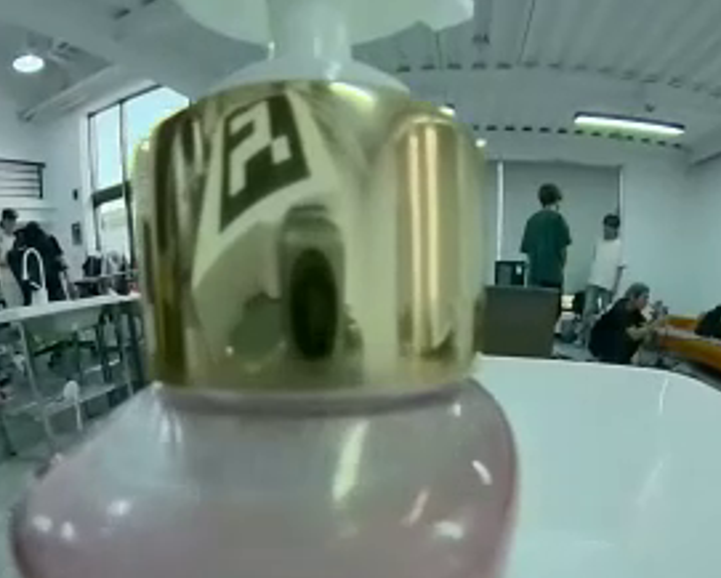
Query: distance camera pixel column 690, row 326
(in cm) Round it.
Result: Approximately 446 cm.
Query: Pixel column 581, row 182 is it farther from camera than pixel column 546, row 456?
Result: Yes.
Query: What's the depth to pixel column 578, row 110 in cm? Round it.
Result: Approximately 464 cm.
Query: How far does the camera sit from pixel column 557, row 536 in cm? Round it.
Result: Approximately 88 cm.
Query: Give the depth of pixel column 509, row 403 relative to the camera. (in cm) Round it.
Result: Approximately 105 cm.
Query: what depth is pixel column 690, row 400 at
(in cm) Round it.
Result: Approximately 87 cm.
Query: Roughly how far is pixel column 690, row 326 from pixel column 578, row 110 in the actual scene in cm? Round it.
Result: Approximately 291 cm.
